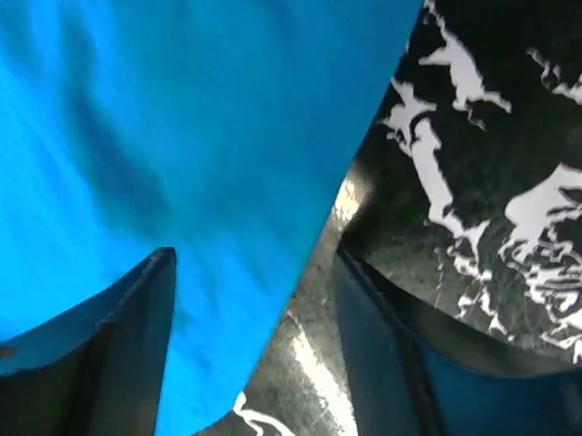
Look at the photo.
Which of the spot at <40, 349> and the spot at <3, 27> is the camera farther from?
the spot at <3, 27>

If I'm looking through this camera, how far away is the spot at <174, 284>? (Unit: cm)
14.6 cm

Camera-to-spot at <231, 39> range? (Unit: cm)
11.7 cm

